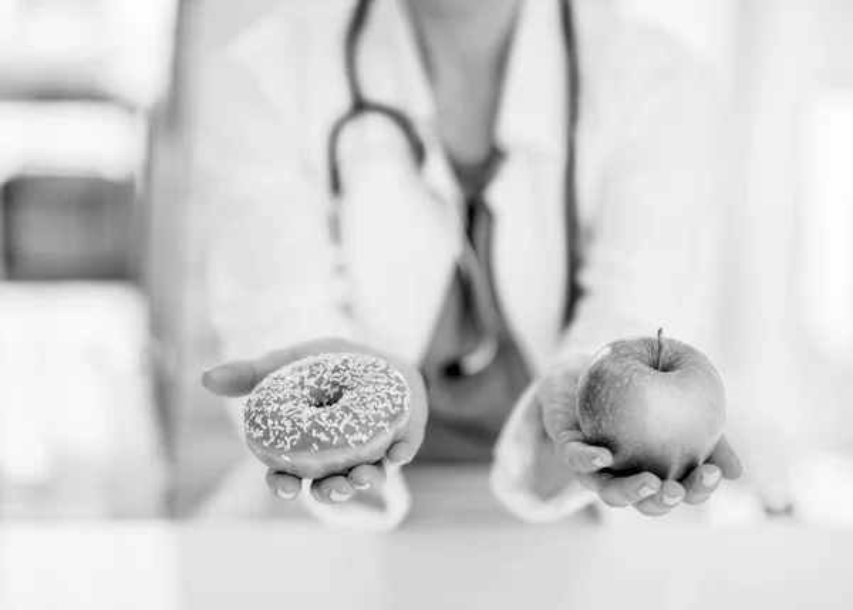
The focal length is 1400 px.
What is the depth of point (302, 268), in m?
0.993
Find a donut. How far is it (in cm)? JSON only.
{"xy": [327, 414], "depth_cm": 72.1}
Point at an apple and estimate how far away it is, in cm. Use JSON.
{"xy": [651, 405], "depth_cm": 71.8}
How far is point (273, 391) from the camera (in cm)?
73.5
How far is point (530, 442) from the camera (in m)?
0.883
